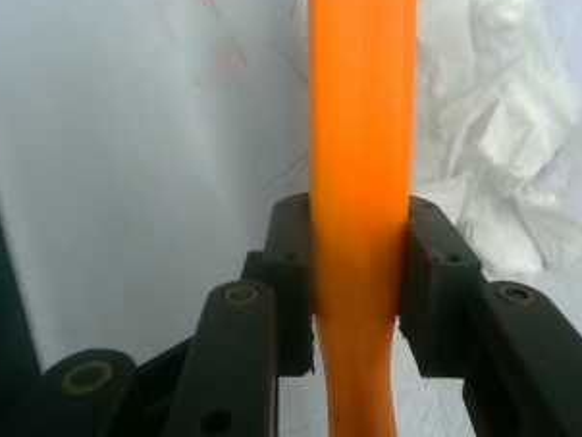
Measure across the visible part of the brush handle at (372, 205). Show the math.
Real span ≈ 2.1 cm
Endpoints: (311, 205), (407, 205)
Apparent span = 407 - 311 = 96 px
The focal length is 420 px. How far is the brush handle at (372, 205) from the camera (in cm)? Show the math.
Depth = focal length · real span / apparent span = 420 · 2.1 / 96 = 9.2 cm
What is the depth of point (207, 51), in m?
0.181
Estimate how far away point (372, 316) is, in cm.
9.3
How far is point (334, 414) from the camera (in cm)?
10.3
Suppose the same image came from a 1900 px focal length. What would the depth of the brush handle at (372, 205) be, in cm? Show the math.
Depth = focal length · real span / apparent span = 1900 · 2.1 / 96 = 41.6 cm
